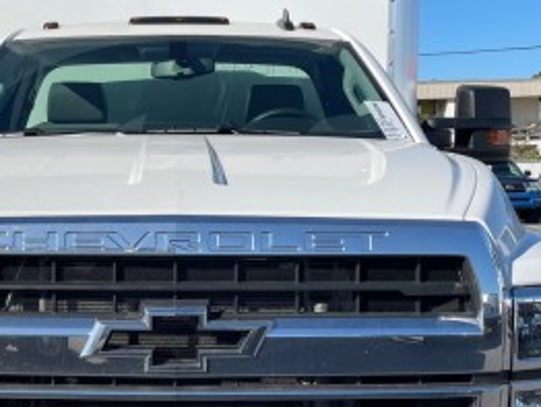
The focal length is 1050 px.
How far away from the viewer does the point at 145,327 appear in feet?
8.25

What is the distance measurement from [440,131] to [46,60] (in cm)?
173

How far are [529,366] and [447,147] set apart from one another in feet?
6.54

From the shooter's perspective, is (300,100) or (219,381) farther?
(300,100)

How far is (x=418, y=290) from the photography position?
2661 millimetres

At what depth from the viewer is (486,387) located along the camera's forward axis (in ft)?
8.69

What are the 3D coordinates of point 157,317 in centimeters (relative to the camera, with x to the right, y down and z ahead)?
(-27, 28, 252)

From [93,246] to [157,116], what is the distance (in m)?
1.76

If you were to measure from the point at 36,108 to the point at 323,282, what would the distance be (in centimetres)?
211

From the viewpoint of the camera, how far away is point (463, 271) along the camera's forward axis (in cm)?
270

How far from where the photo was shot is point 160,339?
2553 mm

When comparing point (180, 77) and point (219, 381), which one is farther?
point (180, 77)

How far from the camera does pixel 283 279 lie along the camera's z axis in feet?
8.59

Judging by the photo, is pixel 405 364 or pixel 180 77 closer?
pixel 405 364

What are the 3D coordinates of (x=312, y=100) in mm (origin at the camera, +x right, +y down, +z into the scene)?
(169, -422, 4380)

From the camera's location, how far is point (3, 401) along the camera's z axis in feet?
8.35

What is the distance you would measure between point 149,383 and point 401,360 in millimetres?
621

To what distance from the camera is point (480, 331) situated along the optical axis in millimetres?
2637

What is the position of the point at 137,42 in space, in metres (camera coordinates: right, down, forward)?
(-0.59, -0.71, 4.64)

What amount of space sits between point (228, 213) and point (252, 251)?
132mm

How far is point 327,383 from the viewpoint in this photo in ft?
8.56
